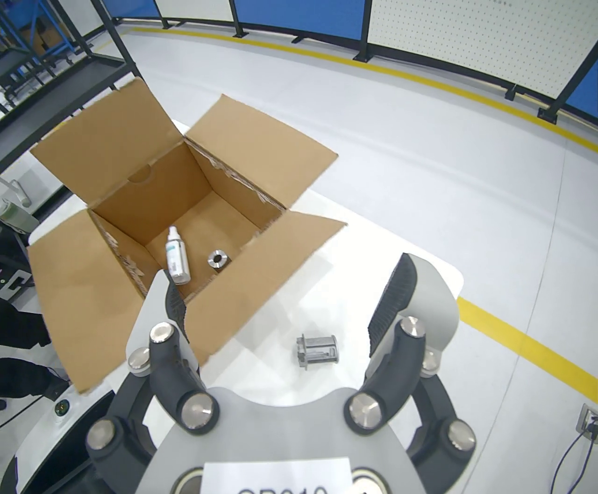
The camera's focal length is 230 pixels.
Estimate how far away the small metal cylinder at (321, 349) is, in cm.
38.0
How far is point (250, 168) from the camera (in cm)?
38.6
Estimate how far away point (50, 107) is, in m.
0.676
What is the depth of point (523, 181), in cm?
120.2
